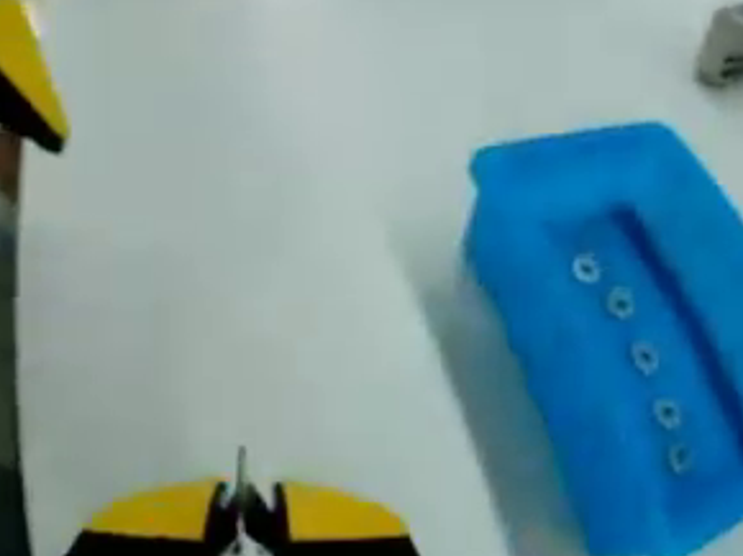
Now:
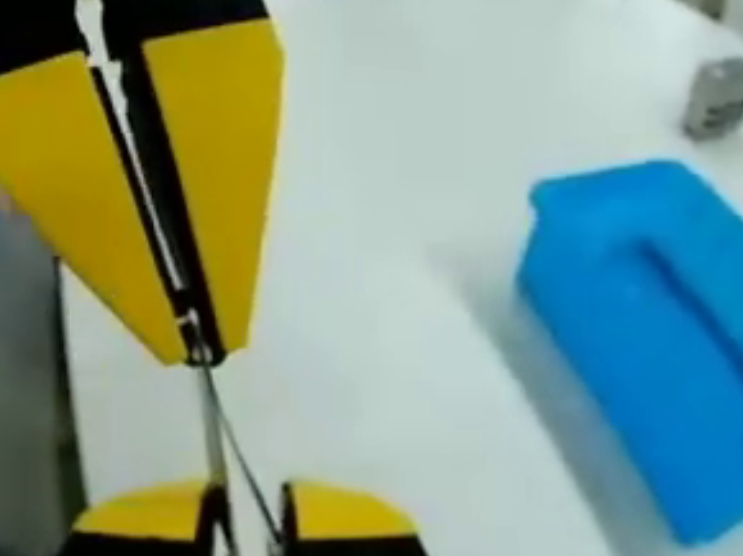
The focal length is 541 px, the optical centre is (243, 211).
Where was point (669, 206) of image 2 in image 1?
[650, 176]
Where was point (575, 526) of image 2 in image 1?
[478, 531]
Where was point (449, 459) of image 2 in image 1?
[357, 444]
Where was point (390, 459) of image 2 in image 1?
[297, 438]
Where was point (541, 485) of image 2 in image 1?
[450, 482]
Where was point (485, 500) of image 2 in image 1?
[386, 491]
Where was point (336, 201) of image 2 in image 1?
[293, 152]
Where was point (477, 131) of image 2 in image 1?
[462, 73]
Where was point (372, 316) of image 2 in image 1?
[306, 284]
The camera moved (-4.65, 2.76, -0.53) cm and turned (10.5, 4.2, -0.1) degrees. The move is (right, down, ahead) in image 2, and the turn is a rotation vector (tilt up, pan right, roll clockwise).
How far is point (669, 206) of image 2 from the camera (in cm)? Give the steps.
In image 1: (650, 176)
Lens distortion: too large to triangulate
Depth by eye ≈ 23.0 cm
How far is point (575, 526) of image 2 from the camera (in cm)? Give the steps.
In image 1: (478, 531)
Lens distortion: too large to triangulate
Depth by eye ≈ 14.2 cm
